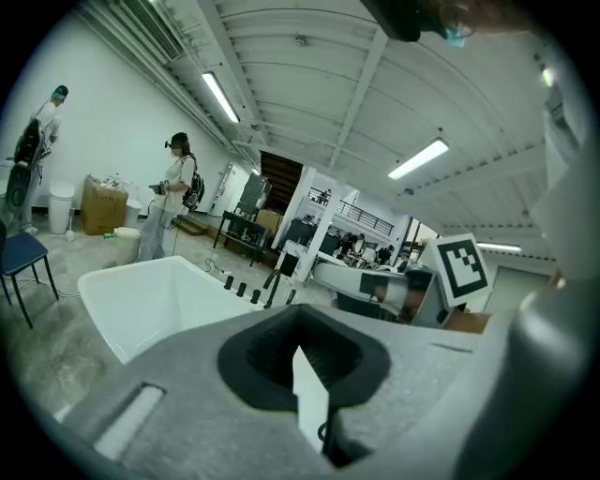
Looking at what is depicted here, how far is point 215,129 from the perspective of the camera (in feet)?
8.706

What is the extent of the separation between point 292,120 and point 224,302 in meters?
2.953

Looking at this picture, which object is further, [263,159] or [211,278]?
[263,159]

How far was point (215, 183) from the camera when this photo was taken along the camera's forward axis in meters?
4.270

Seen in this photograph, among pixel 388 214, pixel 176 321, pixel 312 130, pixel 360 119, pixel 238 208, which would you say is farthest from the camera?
pixel 388 214

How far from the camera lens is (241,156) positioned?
458.1 cm

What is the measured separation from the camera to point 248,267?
2.863 meters

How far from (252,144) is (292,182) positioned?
162.4 centimetres

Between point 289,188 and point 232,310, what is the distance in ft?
14.276

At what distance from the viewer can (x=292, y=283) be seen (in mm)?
2822

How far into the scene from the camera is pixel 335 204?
323.9cm

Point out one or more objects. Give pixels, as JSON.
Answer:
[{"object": "bathtub", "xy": [155, 301]}]

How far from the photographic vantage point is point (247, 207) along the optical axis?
3.559 m

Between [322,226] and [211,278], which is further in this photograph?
[322,226]

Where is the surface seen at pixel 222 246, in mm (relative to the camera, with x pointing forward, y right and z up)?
(3305, -1906, -167)

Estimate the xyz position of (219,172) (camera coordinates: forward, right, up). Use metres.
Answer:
(4.238, -2.701, 2.279)

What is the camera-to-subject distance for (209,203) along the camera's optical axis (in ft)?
14.650

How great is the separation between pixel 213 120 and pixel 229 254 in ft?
11.258
